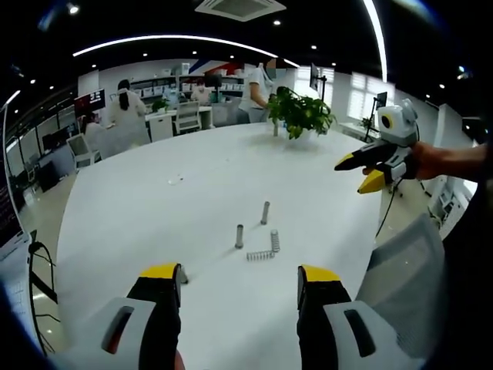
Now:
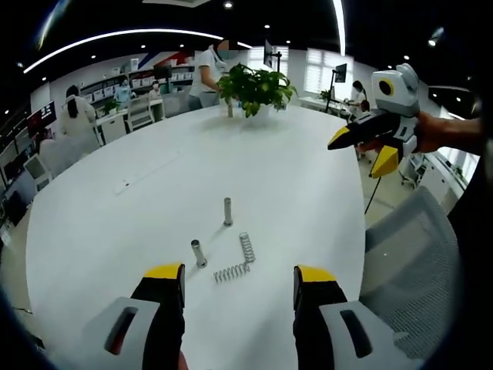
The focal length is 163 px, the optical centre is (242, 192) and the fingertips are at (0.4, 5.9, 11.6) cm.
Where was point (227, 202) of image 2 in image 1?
[267, 204]
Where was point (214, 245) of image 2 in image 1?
[250, 235]
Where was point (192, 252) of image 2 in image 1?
[236, 234]
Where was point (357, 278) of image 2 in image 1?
[357, 283]
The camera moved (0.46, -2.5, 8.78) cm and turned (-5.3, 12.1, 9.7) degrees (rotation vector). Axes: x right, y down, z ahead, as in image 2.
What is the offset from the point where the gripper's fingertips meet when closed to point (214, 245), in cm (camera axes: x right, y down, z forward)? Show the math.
Same point in image 1: (250, 235)
Lens distortion: small
Corrected for the turn = (250, 235) rotated by (5.3, -12.1, -9.7) degrees = (221, 220)
Parallax in y = 220 − 245 = -25 px
Pixels from centre = 220 − 192 = 28 px
Depth = (focal length × move down − pixels from centre × move ahead) ÷ parallax = (163 × (-2.5) − 28 × 8.78) ÷ (-25) = (-407.5 − 245.84) ÷ (-25) = -653.34 ÷ (-25) = 26.1 cm
Right of the camera ≈ -4.7 cm
Down from the camera ≈ 9.0 cm
From the fingertips = (right, down, depth) − fingertips = (-4.7, 9.0, 26.1) − (0.4, 5.9, 11.6) = (-5.1, 3.1, 14.5) cm
Between the fingers? no
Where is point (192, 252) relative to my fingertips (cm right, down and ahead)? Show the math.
Same point in image 1: (236, 234)
Lens distortion: too large to triangulate
Depth by eye ≈ 24.2 cm
Right of the camera ≈ -7.9 cm
Down from the camera ≈ 9.7 cm
From the fingertips = (right, down, depth) − fingertips = (-7.9, 9.7, 24.2) − (0.4, 5.9, 11.6) = (-8.3, 3.8, 12.6) cm
Between the fingers? no
